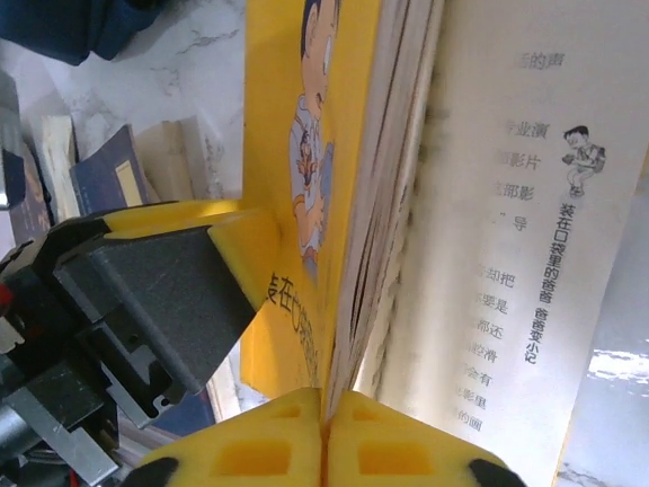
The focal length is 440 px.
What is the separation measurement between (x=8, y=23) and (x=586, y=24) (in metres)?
0.247

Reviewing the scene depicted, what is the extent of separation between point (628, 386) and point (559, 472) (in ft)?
0.121

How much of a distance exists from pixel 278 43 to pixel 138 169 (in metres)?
0.112

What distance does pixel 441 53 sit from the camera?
0.138 m

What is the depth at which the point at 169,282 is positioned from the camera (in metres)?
0.135

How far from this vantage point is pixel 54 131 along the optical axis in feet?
1.026

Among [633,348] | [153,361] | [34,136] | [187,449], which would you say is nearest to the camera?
[187,449]

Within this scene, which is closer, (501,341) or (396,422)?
(396,422)

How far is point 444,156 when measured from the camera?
14.4cm

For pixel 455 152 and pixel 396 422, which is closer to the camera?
pixel 396 422

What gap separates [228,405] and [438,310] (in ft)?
0.461

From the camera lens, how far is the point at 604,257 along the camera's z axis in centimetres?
12.0

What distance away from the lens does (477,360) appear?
14.9cm

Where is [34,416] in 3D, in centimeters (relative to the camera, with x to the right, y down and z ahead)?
(-8.3, 5.0, 12.6)

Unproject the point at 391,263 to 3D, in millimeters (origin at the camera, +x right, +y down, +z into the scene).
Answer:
(24, 7, 160)

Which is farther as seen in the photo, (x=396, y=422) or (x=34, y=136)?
(x=34, y=136)

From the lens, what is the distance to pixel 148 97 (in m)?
0.248

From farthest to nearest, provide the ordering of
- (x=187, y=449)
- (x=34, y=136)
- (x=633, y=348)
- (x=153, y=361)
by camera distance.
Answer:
(x=34, y=136), (x=153, y=361), (x=633, y=348), (x=187, y=449)

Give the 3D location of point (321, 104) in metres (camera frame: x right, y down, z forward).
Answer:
(-0.001, -0.040, 0.127)

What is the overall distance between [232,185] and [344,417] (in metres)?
0.158

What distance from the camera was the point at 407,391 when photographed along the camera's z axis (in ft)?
0.556

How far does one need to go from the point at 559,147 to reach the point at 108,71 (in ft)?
0.852

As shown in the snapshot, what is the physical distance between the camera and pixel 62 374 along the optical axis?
127 mm
